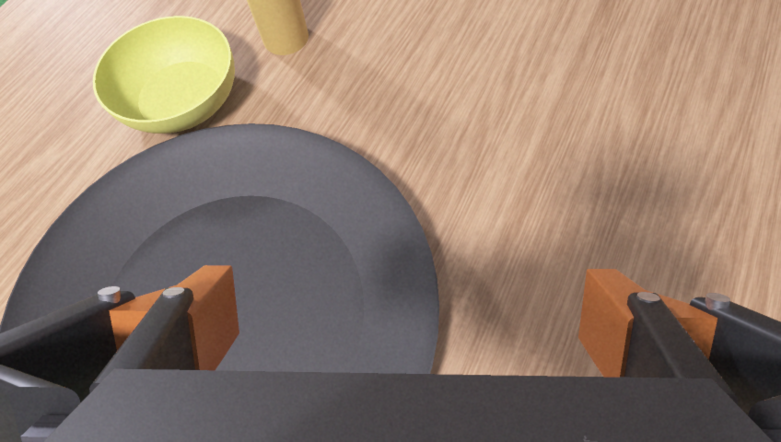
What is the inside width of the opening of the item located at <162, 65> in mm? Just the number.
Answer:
93
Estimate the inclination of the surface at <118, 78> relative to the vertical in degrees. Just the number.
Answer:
30
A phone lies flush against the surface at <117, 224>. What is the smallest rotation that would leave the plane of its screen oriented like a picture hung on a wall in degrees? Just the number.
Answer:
67
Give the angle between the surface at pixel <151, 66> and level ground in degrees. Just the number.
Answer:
39
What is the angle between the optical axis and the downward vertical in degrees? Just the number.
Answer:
26
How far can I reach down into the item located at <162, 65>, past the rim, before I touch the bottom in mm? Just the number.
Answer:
29
